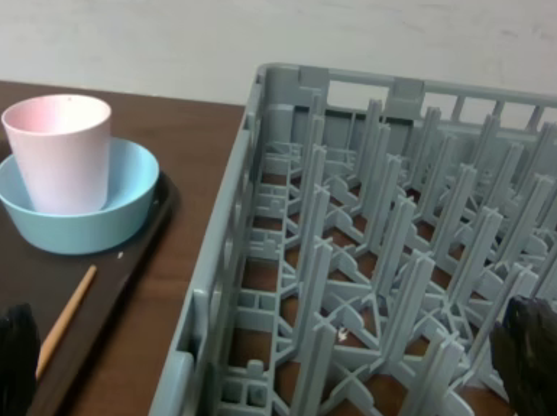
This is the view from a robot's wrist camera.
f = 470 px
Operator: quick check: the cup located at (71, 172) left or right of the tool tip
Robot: left
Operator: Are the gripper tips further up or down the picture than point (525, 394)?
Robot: up
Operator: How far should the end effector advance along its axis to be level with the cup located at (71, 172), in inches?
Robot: 9.0 in
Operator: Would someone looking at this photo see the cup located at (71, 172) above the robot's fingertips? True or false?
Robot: true
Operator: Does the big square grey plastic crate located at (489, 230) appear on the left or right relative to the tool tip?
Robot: right
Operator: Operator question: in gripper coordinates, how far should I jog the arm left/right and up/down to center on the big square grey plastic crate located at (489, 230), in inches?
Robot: 5.6 in right and 3.3 in down
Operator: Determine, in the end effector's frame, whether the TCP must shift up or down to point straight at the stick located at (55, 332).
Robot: down
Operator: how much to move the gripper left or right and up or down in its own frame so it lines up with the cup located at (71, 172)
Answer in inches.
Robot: 5.3 in left and 2.7 in down
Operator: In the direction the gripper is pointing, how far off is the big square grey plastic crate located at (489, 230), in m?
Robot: 0.178 m
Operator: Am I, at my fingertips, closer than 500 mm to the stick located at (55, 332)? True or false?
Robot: true
